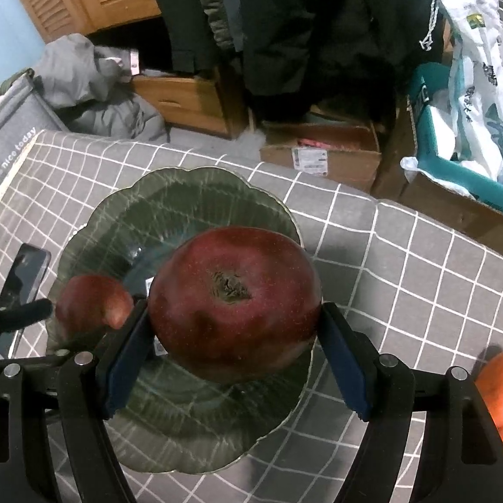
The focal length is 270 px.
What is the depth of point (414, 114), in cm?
32.5
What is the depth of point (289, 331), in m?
0.087
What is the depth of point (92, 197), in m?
0.306
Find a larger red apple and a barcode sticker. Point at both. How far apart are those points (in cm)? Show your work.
Larger red apple: at (234, 302), depth ≈ 8.4 cm
Barcode sticker: at (311, 160), depth ≈ 54.7 cm
Difference across the image ≈ 24.7 cm
Depth difference = 54.7 − 8.4 = 46.3 cm
Straight-line distance = √(difference across the image² + depth difference²) = √(24.7² + 46.3²) = 52.5 cm
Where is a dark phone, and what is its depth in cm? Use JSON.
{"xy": [29, 266], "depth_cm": 28.0}
